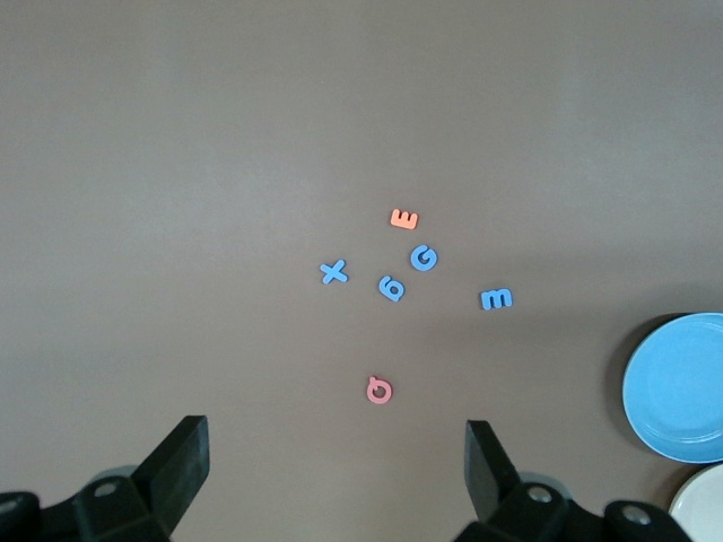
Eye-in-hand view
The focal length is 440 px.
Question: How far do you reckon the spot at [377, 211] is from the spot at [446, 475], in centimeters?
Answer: about 37.5 centimeters

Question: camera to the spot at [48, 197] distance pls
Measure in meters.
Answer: about 0.585 meters

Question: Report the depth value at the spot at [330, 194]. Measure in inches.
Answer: about 22.4 inches

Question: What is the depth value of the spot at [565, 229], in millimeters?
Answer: about 563 millimeters

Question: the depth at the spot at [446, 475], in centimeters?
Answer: about 60.4 centimeters

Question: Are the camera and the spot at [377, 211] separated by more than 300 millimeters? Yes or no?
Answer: yes

